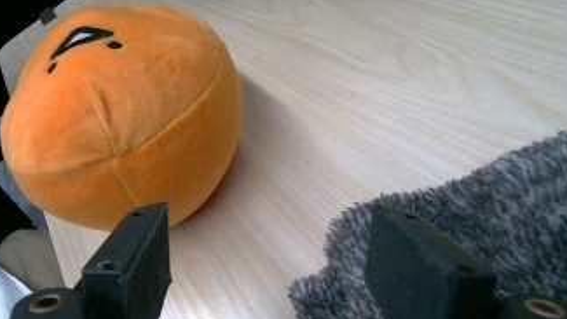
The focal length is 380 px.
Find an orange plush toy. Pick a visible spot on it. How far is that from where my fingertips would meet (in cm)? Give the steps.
Where the fingertips would meet: pixel (261, 224), depth ≈ 11.2 cm
Orange plush toy: pixel (122, 114), depth ≈ 15.8 cm
Ahead = object depth - fingertip depth = 15.8 - 11.2 = 4.6 cm
Right of the fingertips ≈ -5.4 cm
Down from the fingertips ≈ -4.3 cm
Distance = √(ahead² + right² + down²) = √(4.6² + (-5.4)² + (-4.3)²) = 8.3 cm
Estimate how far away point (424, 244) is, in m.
0.07
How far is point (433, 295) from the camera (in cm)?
6.4
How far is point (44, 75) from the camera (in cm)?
16.1
